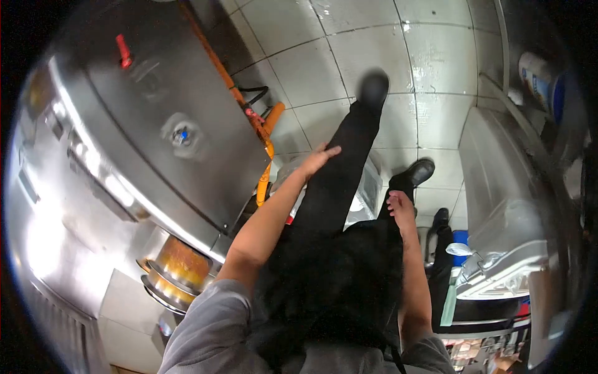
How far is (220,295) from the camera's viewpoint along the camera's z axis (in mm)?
225

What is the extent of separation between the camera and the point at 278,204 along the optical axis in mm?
417

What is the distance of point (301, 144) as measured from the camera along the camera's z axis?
113.1cm

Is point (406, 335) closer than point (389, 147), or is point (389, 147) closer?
point (406, 335)

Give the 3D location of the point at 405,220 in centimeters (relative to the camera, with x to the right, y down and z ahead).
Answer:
(28.3, 8.2, 47.5)

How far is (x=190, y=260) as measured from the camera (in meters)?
0.608

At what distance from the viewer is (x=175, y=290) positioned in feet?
1.784

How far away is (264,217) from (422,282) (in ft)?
1.354

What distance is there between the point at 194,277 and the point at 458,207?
155.7cm

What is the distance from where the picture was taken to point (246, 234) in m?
0.367

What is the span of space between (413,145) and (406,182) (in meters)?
0.200

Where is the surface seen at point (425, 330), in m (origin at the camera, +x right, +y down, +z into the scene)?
(0.281, 0.320, 0.286)

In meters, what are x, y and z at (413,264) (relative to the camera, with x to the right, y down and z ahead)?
(0.278, 0.186, 0.401)

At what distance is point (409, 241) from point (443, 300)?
2.805 ft

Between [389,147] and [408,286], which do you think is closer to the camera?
[408,286]

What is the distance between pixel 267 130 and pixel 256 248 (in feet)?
1.986

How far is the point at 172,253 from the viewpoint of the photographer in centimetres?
58.9

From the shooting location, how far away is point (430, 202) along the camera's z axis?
3.527 ft

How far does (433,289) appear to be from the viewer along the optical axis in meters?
0.902

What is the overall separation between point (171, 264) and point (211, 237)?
294 mm
